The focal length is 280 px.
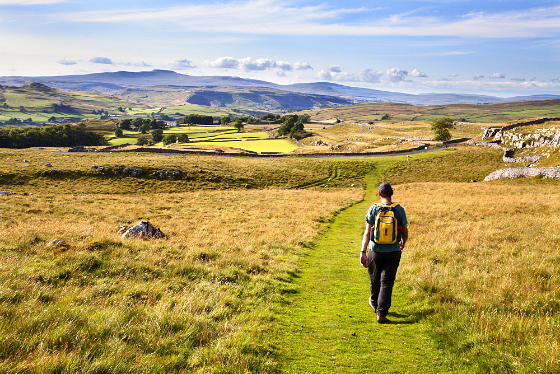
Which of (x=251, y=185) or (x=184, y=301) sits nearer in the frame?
(x=184, y=301)

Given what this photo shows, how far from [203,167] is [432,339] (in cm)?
5052

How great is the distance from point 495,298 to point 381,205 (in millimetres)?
3438

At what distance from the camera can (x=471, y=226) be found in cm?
1453

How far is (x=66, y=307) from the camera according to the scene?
5605 millimetres

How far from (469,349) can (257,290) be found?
17.0 feet

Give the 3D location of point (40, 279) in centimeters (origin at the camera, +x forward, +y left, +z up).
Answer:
(689, 586, -227)

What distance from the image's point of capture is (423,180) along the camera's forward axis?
4778cm

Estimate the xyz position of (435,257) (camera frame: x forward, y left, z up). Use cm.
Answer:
(1075, -593, -268)

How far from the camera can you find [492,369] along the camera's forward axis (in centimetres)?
480

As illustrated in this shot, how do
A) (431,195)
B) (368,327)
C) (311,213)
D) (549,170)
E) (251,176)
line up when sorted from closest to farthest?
(368,327), (311,213), (431,195), (549,170), (251,176)

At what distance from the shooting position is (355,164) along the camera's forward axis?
57.5 metres

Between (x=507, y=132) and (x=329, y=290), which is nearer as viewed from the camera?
(x=329, y=290)

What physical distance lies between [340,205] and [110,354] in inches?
975

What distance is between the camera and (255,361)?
5004mm

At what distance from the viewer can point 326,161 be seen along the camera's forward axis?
203ft

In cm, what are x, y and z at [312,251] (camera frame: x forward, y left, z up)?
(1347, -157, -309)

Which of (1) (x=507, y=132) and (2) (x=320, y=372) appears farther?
(1) (x=507, y=132)

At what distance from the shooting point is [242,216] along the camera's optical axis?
22062mm

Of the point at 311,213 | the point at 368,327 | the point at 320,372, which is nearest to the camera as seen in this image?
the point at 320,372

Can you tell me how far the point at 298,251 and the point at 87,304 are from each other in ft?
28.1

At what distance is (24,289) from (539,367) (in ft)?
32.0

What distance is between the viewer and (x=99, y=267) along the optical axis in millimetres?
8305
